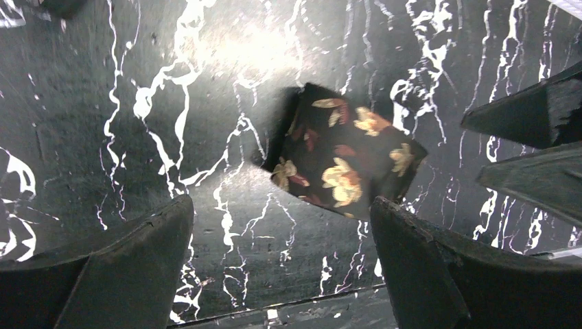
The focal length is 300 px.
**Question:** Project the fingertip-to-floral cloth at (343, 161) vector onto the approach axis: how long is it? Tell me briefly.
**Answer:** Roughly 0.045 m ahead of the tips.

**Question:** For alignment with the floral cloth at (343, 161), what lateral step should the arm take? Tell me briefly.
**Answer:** I'd say 0.040 m right.

